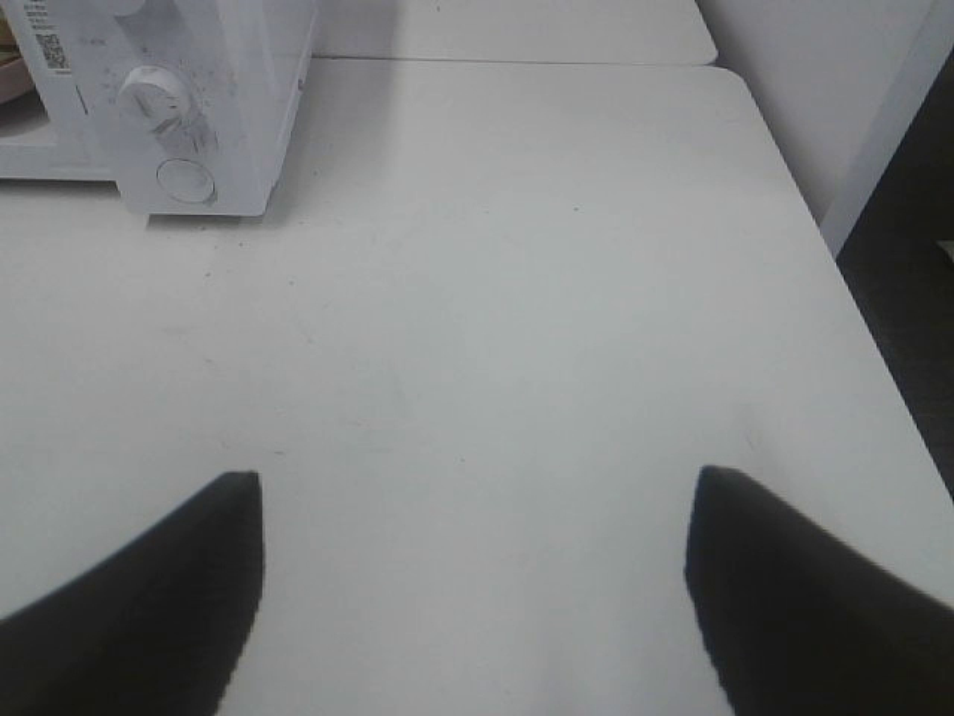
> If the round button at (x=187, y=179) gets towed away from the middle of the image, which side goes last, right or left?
right
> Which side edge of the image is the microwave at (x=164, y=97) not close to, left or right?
right
